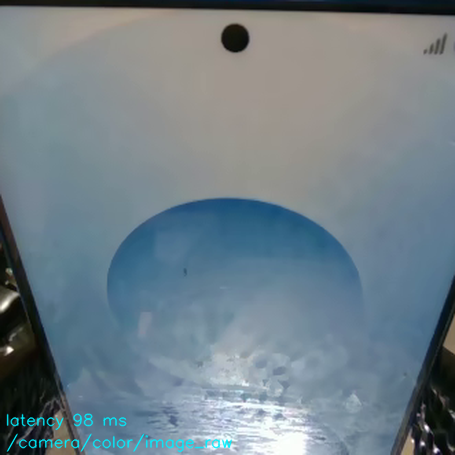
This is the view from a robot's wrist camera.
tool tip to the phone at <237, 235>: 1.3 inches
